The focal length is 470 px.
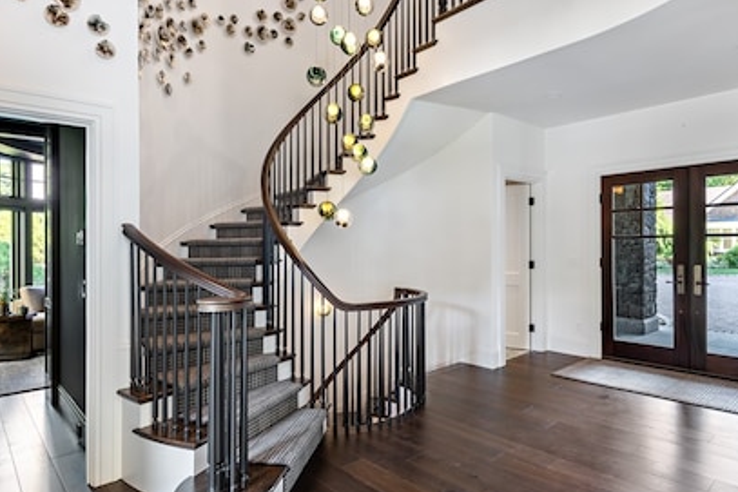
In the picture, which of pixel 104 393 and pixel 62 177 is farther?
pixel 62 177

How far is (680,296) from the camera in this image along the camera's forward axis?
15.4 ft

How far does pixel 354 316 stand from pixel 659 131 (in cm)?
413

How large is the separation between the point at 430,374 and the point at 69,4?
165 inches

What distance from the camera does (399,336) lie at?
13.0ft

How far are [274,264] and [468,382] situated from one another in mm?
2238

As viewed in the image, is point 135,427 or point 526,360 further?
point 526,360

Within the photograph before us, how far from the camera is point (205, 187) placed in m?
5.33

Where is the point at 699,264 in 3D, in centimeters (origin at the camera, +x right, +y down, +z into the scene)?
(337, 18, 455)

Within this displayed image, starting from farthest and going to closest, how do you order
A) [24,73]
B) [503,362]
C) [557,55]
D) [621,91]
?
[503,362], [621,91], [557,55], [24,73]

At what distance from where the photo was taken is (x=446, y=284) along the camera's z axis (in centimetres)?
553

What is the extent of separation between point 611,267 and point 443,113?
265 cm

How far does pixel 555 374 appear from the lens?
4.72 metres

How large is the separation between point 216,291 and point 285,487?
113 centimetres

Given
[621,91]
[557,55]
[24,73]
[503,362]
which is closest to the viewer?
[24,73]

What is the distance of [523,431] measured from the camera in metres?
3.37

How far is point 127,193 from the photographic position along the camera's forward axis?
9.80 feet

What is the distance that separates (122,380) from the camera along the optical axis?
9.78ft

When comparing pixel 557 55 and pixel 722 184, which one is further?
pixel 722 184

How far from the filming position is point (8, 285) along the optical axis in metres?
7.81

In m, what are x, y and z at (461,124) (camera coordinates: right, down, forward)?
(1.04, -1.33, 5.07)

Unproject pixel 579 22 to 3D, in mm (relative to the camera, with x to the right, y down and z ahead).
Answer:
(1458, -1535, 3109)

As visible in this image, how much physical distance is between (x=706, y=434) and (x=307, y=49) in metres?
5.81
